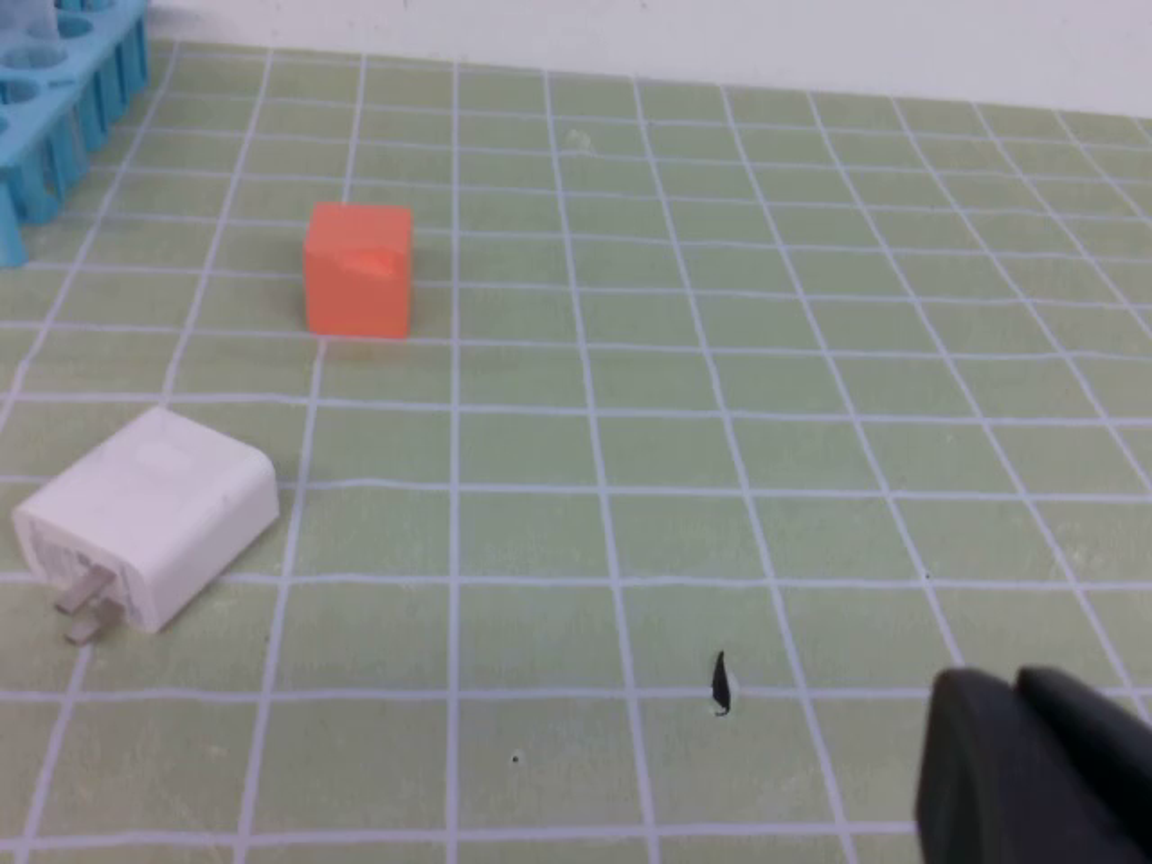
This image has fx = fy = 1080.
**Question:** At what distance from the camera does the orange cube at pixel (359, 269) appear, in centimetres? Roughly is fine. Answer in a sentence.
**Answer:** Looking through the camera, the orange cube at pixel (359, 269) is about 39 cm away.

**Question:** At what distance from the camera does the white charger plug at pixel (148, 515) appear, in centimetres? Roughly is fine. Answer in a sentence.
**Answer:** Looking through the camera, the white charger plug at pixel (148, 515) is about 29 cm away.

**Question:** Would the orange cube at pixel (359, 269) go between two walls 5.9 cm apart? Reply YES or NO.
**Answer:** YES.

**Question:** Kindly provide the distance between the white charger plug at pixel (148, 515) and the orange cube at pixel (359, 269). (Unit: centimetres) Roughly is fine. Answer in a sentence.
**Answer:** In the real scene, the white charger plug at pixel (148, 515) and the orange cube at pixel (359, 269) are separated by 13 cm, point to point.

